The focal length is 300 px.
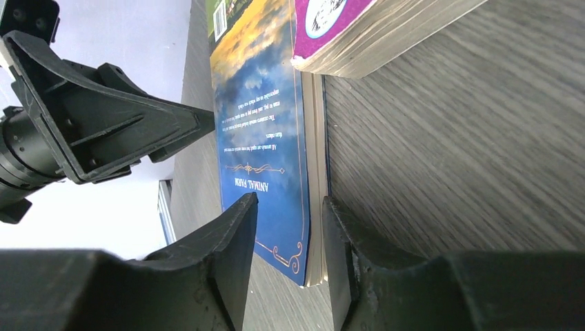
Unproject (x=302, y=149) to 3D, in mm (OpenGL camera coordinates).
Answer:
(4, 8, -148)

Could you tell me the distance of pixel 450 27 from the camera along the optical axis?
0.307 feet

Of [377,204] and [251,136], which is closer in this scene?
[377,204]

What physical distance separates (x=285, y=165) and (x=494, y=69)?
102 mm

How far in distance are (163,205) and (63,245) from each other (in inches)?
8.68

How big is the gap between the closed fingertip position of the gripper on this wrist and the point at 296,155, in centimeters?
2.3

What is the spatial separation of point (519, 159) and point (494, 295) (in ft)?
0.217

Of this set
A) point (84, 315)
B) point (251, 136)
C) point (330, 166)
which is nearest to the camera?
point (84, 315)

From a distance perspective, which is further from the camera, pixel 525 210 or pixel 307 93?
pixel 307 93

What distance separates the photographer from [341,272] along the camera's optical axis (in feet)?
0.289

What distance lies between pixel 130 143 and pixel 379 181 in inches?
6.70

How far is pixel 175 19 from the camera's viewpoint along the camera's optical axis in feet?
1.289

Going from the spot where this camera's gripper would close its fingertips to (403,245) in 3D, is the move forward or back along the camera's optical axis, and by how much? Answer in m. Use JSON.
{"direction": "back", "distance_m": 0.033}

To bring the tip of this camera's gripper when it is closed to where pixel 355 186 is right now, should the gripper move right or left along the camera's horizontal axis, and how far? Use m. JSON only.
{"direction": "right", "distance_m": 0.031}

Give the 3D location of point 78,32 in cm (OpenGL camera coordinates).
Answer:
(-26.2, 16.3, -35.8)

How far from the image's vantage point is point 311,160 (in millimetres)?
146

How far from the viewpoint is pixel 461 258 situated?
34mm

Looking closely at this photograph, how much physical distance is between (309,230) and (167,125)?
12.6 centimetres

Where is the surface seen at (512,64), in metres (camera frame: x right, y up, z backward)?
(0.060, 0.028, -0.081)

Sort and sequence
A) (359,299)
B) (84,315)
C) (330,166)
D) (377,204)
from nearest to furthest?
(84,315)
(359,299)
(377,204)
(330,166)

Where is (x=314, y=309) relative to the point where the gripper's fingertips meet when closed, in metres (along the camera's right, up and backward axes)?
(0.015, -0.067, -0.025)

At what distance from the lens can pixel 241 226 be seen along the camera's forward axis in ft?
0.343

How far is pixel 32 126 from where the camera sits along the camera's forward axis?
8.59 inches

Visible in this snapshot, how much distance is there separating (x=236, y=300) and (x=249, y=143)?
117 millimetres

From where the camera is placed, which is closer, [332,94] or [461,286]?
[461,286]

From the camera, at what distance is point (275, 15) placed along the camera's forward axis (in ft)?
0.543

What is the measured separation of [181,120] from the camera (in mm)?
206
